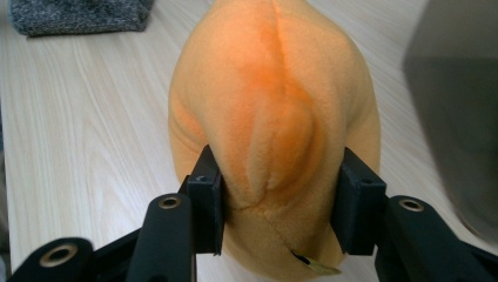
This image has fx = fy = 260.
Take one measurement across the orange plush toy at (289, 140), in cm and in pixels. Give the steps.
Actual span ≈ 9.4 cm
Opposite edges: (170, 140), (378, 140)
Apparent span = 378 - 170 = 208 px
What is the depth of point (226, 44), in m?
0.077
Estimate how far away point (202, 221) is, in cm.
7.5
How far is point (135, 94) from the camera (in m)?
0.259
